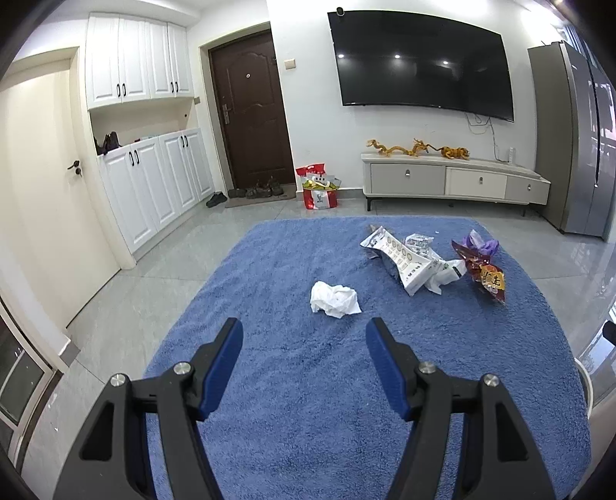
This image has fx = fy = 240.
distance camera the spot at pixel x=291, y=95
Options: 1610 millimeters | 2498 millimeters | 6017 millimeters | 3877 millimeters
1610 millimeters
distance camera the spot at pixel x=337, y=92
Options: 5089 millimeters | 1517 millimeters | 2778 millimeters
1517 millimeters
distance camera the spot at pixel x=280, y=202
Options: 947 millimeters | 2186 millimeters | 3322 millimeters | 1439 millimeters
2186 millimeters
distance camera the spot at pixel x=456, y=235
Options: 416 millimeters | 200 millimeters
416 millimeters
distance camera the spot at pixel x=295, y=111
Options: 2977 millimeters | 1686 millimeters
1686 millimeters
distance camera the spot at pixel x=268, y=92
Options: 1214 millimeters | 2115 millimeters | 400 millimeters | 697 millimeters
2115 millimeters
